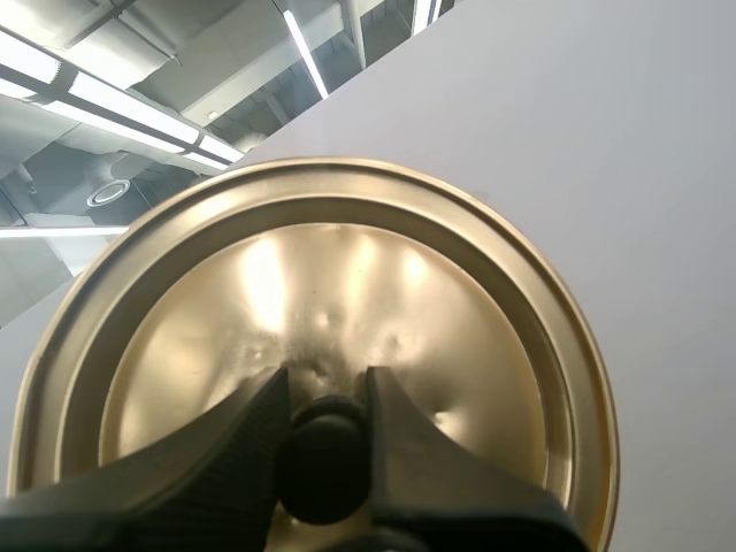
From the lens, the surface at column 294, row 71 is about 115.6 in away.
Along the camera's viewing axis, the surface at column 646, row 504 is 15.0 in out.
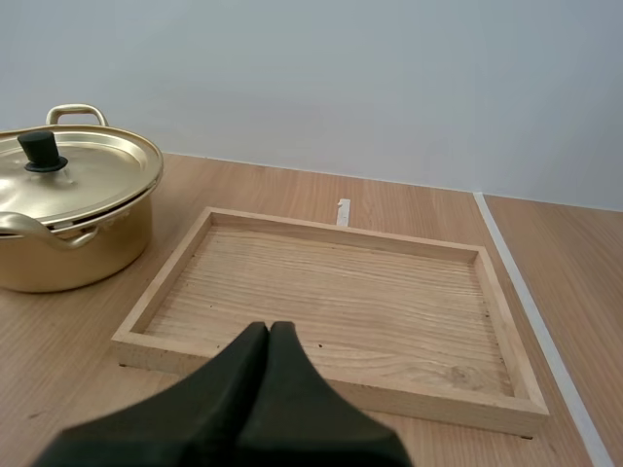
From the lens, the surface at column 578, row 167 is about 17.2 in away.
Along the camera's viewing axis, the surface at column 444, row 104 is 16.4 in out.
